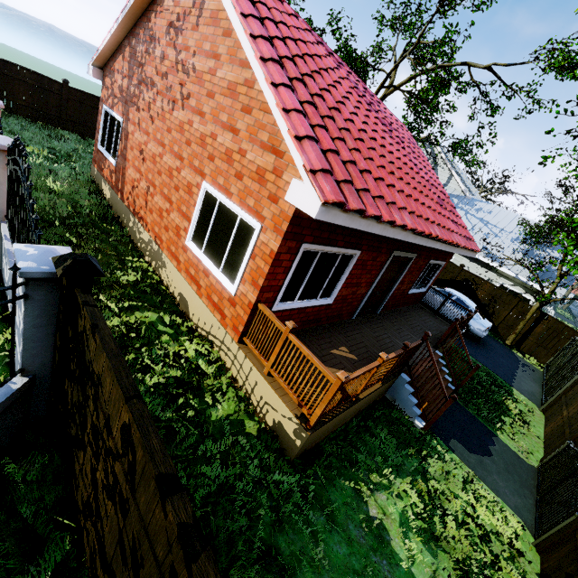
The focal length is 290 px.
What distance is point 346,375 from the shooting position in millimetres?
3875

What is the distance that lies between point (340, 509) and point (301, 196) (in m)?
4.46

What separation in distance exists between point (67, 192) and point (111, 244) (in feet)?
11.2

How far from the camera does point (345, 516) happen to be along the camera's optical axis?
4137 millimetres

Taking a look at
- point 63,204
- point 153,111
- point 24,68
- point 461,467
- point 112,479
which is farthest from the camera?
point 24,68

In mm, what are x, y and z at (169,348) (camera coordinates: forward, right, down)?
(5172, -2141, 1059)

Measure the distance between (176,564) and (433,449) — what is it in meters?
6.37

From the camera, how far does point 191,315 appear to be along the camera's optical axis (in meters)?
6.30

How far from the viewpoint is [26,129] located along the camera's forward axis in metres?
12.8

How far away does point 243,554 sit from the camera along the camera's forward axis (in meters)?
3.26

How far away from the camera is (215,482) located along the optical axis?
3.81m

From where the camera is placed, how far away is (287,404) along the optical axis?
14.8 feet

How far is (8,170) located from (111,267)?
265 cm

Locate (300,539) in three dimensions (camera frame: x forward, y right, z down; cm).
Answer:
(365, 14, 317)

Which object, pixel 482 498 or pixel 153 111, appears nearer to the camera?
pixel 482 498

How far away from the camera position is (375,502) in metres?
4.50

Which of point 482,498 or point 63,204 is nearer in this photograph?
point 482,498

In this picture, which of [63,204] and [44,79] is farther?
[44,79]

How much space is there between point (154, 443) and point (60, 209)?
29.2 feet

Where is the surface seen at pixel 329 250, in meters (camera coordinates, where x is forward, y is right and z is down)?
(5.45, 0.76, -0.72)

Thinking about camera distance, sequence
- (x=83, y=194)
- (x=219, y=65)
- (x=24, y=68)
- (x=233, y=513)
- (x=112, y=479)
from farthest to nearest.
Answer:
(x=24, y=68) > (x=83, y=194) > (x=219, y=65) > (x=233, y=513) > (x=112, y=479)

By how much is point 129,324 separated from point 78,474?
3.23 meters

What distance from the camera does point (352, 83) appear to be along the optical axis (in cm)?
806
